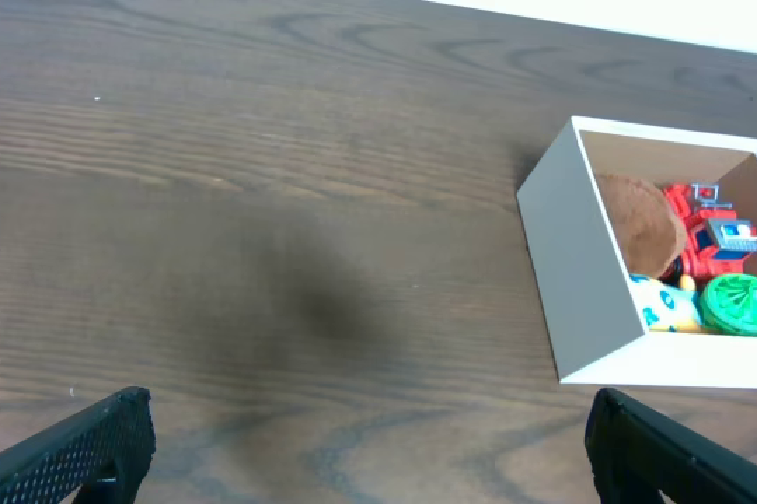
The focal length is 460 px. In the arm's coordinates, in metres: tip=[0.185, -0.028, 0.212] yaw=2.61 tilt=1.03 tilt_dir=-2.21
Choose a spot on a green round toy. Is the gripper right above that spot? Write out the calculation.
Green round toy: pixel (745, 305)
Going straight down, the gripper lands at: (298, 496)
Gap right in the picture ≈ 0.309 m
Gap up in the picture ≈ 0.123 m
Picture right, in the arm's axes = (cos(yaw), sin(yaw)) = (cos(2.61), sin(2.61)) = (-0.862, 0.507)
Picture up, in the arm's axes = (-sin(yaw), cos(yaw)) = (-0.507, -0.862)
Move = gap right × picture right + gap up × picture up = 0.309 × (-0.862, 0.507) + 0.123 × (-0.507, -0.862) = (-0.329, 0.051) m
New position = tip + move = (0.185, -0.028) + (-0.329, 0.051) = (-0.144, 0.023) m
Distance to move = √((-0.329)² + 0.051²) = 0.333 m
Lined up (within 0.02 m)? 0.333 ≥ 0.02, so no
